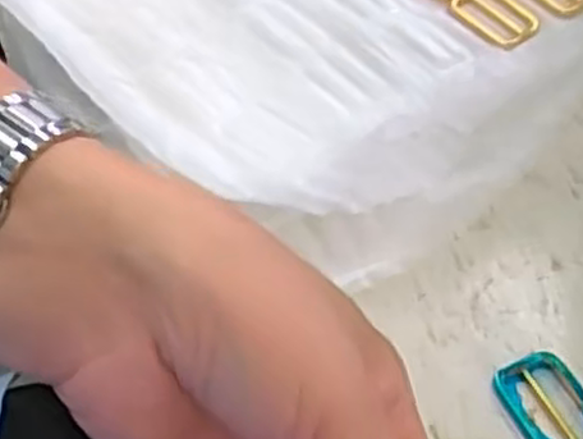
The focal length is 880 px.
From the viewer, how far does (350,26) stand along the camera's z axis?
467 mm

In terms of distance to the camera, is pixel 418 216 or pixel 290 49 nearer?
pixel 418 216

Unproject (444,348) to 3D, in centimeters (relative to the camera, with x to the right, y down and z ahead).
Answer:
(6.3, 5.4, 36.9)

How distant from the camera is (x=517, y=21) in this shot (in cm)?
48.0

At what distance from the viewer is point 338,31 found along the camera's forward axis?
1.521 ft

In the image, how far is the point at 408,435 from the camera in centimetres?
25.5

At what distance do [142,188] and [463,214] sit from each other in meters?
0.202

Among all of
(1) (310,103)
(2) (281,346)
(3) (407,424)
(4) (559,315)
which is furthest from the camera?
(1) (310,103)

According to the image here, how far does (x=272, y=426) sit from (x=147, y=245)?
54 millimetres

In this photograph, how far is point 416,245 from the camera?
1.228 feet

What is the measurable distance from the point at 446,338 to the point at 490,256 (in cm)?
4.5

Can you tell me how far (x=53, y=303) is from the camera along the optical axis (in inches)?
8.26

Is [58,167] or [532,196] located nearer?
[58,167]

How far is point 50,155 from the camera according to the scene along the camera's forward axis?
0.211m

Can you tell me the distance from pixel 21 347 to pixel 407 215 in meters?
0.200

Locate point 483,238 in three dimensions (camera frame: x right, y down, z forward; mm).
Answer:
(85, 9, 400)

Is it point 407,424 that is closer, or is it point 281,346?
point 281,346

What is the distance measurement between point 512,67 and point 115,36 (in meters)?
0.201

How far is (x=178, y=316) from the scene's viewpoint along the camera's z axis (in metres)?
0.209

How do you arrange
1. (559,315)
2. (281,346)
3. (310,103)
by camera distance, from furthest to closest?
(310,103)
(559,315)
(281,346)

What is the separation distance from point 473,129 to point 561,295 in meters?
0.083

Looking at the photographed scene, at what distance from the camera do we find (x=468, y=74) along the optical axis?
44.8cm

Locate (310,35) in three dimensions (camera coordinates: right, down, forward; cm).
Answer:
(0.9, -9.5, 46.1)
